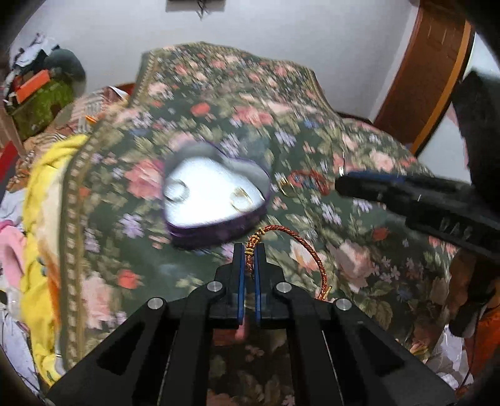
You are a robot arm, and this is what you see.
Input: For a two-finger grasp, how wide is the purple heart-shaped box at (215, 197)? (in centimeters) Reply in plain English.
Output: The purple heart-shaped box at (215, 197) is approximately 9.5 cm in width.
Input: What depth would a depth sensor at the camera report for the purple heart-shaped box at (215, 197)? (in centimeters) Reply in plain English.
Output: Relative to the camera, the purple heart-shaped box at (215, 197) sits at a depth of 16.4 cm.
